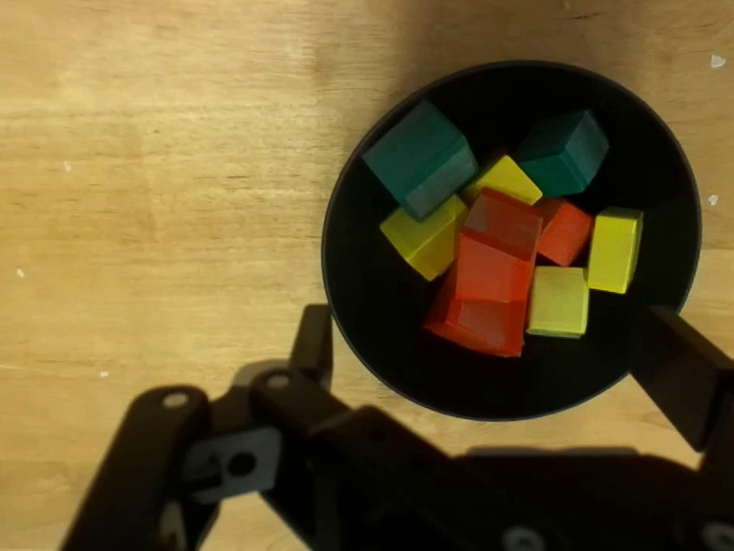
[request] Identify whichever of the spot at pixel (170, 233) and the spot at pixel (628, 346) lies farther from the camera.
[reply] The spot at pixel (170, 233)
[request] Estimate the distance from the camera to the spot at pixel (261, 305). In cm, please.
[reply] 33.9 centimetres
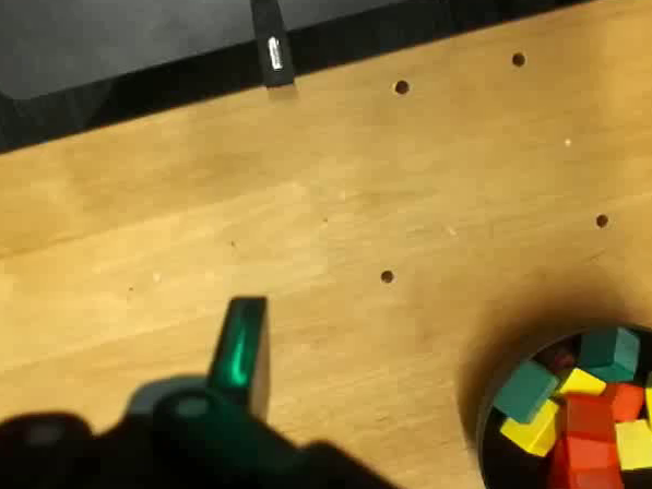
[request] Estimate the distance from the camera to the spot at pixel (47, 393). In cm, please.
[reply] 57.4 centimetres
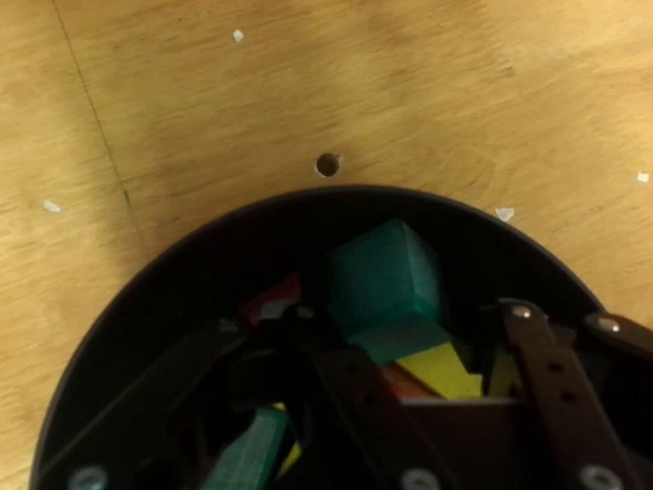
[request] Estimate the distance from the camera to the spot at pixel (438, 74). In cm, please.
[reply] 21.3 centimetres
